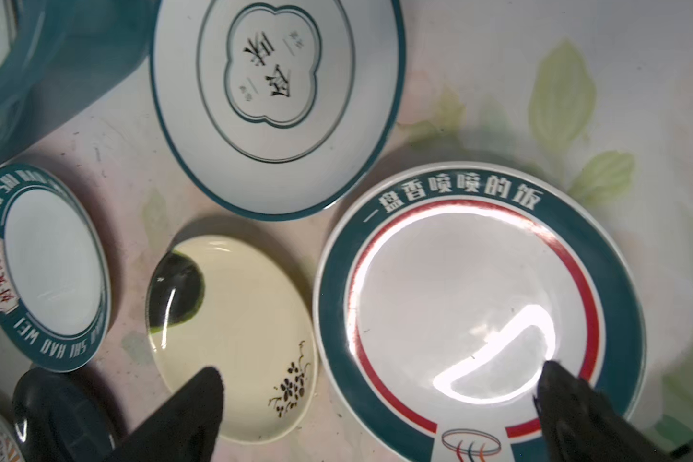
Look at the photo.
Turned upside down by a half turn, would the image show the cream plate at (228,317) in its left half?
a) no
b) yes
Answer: a
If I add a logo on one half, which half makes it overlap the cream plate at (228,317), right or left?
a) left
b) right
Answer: a
